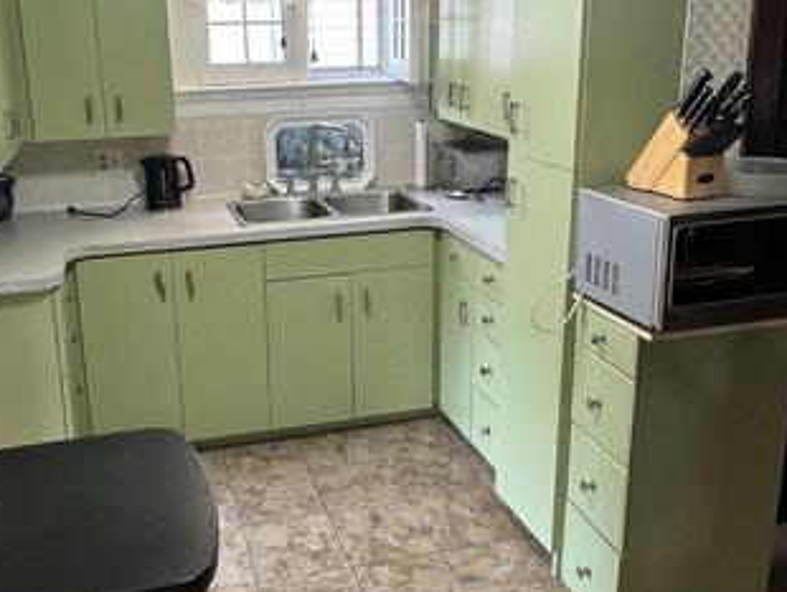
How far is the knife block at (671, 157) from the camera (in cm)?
197.3
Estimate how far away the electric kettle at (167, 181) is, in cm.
351.0
